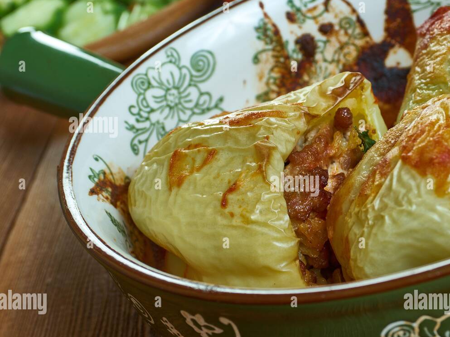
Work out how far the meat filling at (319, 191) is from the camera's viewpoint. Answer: 339 mm
